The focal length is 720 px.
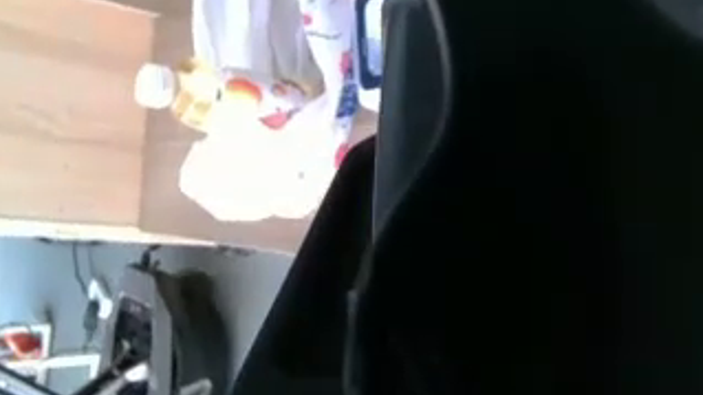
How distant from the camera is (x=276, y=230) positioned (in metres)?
0.84

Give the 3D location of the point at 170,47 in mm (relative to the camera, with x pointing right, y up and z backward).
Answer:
(-261, 221, -1103)

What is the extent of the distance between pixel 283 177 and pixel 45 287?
2894 mm

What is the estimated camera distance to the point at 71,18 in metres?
1.07

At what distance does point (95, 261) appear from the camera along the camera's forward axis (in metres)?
2.91

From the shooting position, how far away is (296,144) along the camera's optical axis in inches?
27.18

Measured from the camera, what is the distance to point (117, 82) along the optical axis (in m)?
1.11

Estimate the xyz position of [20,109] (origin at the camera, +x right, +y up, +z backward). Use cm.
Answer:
(-44.2, 12.0, -103.7)

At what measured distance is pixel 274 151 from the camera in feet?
2.29

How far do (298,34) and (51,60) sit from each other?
43.1 cm

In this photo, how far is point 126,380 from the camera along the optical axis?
221.8cm

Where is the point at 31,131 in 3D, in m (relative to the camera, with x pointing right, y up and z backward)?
(-0.431, 0.091, -1.045)

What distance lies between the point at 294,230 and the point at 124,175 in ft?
1.39

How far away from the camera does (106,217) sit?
1109mm

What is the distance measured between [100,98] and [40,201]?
0.17 m

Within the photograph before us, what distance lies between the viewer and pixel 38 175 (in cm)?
105.3
